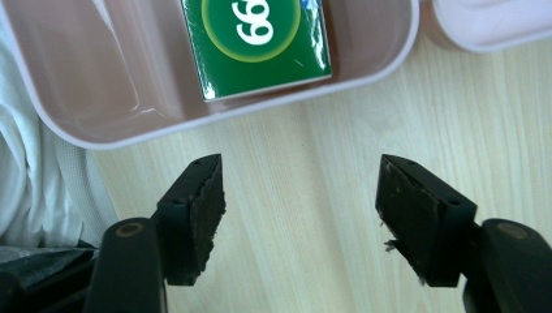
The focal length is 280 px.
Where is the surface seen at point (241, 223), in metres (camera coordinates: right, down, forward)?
(-0.031, 0.062, 0.259)

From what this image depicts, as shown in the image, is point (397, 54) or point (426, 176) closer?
point (426, 176)

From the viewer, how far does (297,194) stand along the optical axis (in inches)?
10.11

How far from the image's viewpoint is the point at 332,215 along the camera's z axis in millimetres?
262

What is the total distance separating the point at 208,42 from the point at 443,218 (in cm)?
14.1

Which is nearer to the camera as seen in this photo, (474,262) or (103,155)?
(474,262)

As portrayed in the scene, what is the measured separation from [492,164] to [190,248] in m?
0.292

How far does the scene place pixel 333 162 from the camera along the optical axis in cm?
25.3

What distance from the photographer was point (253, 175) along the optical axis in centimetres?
25.2

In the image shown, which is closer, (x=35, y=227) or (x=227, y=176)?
(x=227, y=176)

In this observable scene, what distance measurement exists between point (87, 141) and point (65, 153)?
0.236 meters

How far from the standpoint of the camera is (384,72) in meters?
0.116

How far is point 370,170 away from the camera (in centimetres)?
25.6

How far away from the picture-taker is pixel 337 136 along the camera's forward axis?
24.9 cm

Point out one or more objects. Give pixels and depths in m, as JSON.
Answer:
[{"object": "carton", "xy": [254, 39], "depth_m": 0.157}]

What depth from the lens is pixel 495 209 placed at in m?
0.268

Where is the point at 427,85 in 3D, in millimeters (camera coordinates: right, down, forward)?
(132, -61, 244)

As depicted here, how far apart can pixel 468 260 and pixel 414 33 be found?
0.087 metres
